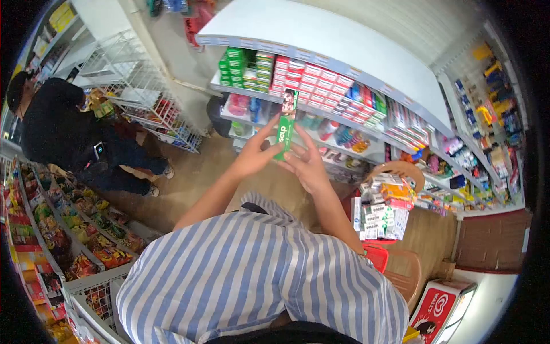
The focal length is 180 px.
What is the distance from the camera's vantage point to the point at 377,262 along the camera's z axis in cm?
82.2

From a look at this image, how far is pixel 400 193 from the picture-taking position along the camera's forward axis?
2.136 feet

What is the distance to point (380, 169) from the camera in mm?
729

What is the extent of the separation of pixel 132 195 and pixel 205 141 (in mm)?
854

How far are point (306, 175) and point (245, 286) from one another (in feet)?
0.91

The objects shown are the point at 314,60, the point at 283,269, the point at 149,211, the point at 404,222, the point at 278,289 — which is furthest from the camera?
the point at 149,211

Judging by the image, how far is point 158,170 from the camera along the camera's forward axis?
128.6cm

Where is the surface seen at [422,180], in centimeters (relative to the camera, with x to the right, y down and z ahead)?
(83.3, 5.3, 67.0)

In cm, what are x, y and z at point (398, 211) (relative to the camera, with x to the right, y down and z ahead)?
(67.3, 21.1, 70.9)

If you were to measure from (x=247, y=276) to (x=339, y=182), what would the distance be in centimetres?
133.3

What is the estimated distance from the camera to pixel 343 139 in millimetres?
737

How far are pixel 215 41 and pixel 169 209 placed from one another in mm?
1437

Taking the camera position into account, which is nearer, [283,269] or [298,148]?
[283,269]

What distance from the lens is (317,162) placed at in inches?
15.11

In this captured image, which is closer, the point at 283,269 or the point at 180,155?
the point at 283,269

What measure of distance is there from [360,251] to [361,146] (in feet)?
1.72

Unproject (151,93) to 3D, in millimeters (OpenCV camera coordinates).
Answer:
(-564, -378, 667)

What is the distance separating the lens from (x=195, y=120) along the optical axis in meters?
1.20

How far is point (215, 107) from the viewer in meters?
1.34

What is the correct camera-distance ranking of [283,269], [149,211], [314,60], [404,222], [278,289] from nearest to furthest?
[278,289]
[283,269]
[314,60]
[404,222]
[149,211]

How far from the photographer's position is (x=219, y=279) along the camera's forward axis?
0.532ft

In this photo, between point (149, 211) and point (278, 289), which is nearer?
point (278, 289)

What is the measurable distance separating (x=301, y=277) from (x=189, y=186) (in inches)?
57.24
